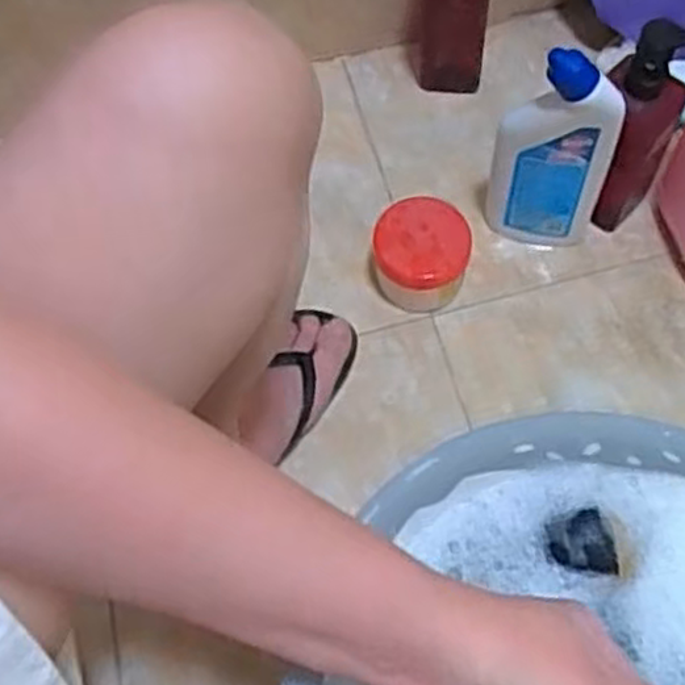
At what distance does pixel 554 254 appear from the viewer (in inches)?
28.68

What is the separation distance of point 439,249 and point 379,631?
1.230ft

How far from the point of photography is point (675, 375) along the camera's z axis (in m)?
0.706

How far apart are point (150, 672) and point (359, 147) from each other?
0.408m

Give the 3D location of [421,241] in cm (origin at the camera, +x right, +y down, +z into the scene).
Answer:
(5.8, -7.5, 67.3)

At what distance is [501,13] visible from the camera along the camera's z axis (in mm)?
760

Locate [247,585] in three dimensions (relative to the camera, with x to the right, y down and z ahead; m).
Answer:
(-0.032, 0.081, 0.334)

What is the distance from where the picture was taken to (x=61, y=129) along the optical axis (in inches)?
12.71

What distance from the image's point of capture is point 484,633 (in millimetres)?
357

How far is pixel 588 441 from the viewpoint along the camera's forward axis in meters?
0.485

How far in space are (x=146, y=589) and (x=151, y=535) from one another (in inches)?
1.11

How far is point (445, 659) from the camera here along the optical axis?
352 millimetres

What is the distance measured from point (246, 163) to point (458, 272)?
352 millimetres

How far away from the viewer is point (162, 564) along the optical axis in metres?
0.327

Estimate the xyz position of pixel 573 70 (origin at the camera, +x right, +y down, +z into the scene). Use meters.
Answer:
(0.146, -0.171, 0.566)

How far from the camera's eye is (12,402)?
0.293 m

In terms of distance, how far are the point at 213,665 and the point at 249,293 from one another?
0.331m

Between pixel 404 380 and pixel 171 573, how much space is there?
39.6 centimetres
